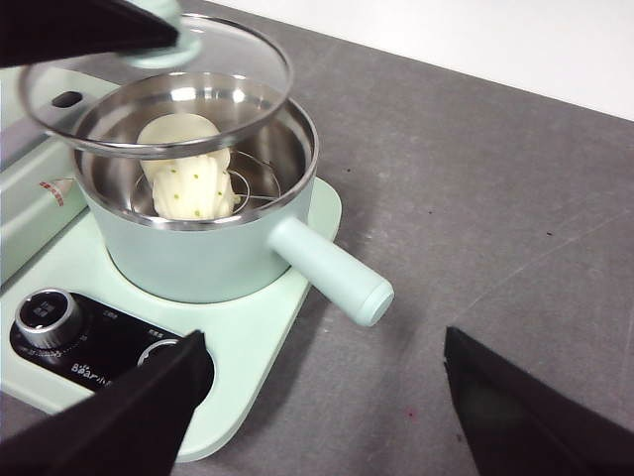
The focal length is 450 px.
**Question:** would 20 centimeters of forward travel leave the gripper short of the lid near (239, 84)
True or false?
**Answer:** True.

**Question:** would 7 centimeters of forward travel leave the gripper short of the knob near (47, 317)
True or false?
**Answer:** True.

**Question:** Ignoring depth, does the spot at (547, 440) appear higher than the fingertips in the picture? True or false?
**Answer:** False.

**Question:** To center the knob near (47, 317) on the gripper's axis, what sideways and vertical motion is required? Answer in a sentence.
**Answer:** The sideways and vertical offset from the gripper's axis to the knob near (47, 317) is 16.8 centimeters to the left and 7.1 centimeters down.

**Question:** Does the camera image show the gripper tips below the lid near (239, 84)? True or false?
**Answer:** True.

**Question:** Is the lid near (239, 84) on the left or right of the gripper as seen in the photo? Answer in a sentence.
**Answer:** Measured against the claw, the lid near (239, 84) lies left.

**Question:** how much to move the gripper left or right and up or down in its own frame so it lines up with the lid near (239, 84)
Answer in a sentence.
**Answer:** To center the lid near (239, 84) on the tool axis, the gripper moves 6.5 centimeters to the left and 5.7 centimeters up.

